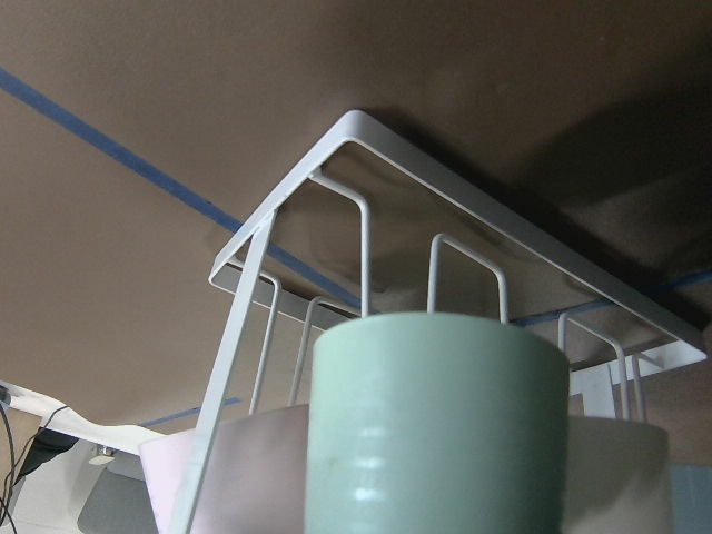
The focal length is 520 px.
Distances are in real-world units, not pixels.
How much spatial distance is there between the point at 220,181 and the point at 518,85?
125 mm

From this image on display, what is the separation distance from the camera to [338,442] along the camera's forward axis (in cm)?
12.6

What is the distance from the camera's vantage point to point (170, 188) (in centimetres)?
22.8

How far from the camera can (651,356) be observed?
0.291 m

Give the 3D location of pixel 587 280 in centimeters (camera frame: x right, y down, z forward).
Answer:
(10.0, 0.5, 22.4)

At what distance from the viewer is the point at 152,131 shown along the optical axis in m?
0.201

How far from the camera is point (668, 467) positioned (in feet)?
0.576

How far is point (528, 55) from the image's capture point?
0.156 metres

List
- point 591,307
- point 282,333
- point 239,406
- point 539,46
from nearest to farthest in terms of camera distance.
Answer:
1. point 539,46
2. point 591,307
3. point 282,333
4. point 239,406

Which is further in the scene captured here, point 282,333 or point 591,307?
point 282,333

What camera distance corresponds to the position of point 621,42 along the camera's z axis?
5.86 inches

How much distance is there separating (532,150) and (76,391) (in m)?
0.481

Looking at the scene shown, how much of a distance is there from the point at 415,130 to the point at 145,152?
0.364 ft

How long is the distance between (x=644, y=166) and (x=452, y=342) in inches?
4.55

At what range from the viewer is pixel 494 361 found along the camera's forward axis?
121 mm

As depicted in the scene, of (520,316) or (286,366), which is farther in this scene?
(286,366)

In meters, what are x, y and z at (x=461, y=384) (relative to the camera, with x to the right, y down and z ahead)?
(0.024, 0.026, 0.118)

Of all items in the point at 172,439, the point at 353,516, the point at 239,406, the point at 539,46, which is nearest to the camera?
the point at 353,516

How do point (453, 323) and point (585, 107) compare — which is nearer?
point (453, 323)

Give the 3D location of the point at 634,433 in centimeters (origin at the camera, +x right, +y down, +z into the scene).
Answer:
(9.0, 5.3, 16.7)

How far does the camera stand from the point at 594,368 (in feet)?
1.045

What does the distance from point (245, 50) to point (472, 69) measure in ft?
0.238

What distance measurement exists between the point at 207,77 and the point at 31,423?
1.111m
